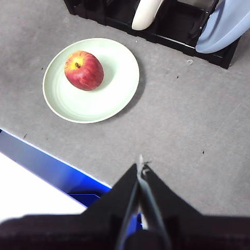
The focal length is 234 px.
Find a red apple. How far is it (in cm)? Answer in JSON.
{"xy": [84, 70], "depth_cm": 43.4}
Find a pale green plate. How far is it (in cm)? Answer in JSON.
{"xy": [110, 88], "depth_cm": 49.1}
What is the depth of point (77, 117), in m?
0.469
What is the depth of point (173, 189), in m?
0.408
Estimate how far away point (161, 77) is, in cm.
49.3
